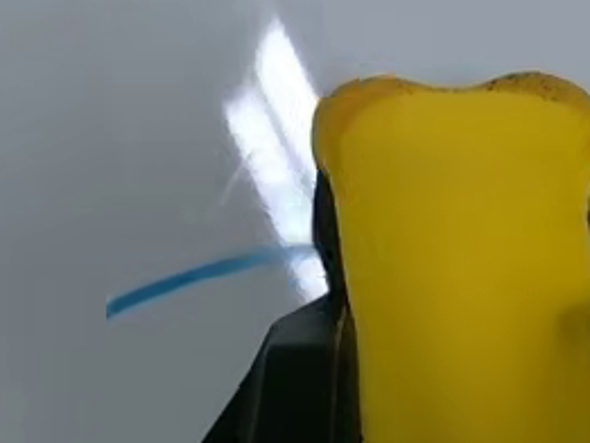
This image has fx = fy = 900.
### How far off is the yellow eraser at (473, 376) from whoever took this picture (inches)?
The yellow eraser at (473, 376) sits about 3.6 inches away.

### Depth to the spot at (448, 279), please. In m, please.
It's roughly 0.094 metres from the lens.

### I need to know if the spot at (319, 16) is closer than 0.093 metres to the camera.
No

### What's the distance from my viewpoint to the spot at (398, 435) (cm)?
The camera is 8.9 centimetres from the spot at (398, 435).

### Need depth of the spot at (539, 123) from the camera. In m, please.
About 0.102 metres from the camera.

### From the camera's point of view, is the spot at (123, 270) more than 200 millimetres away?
No

